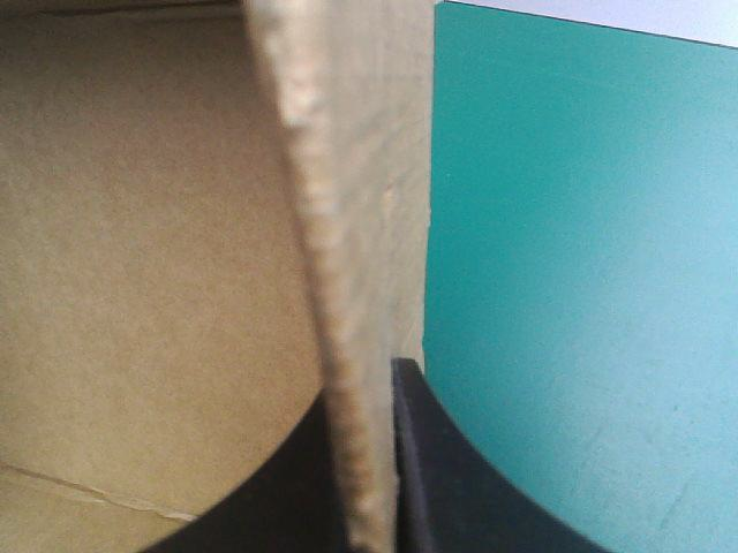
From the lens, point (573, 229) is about 37.1 cm away.
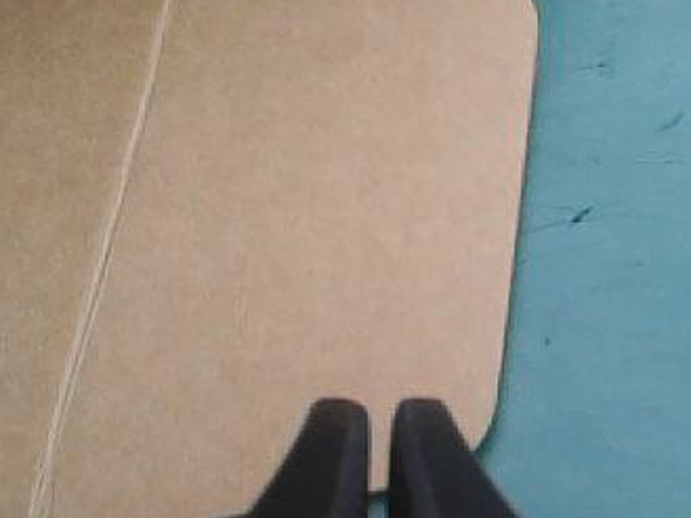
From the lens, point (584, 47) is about 25.3 cm away.
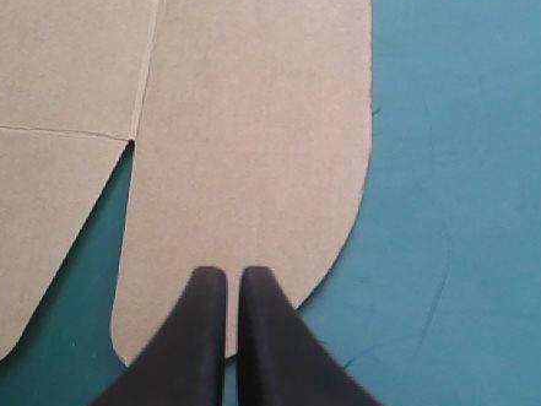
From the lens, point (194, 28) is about 24.2 cm away.
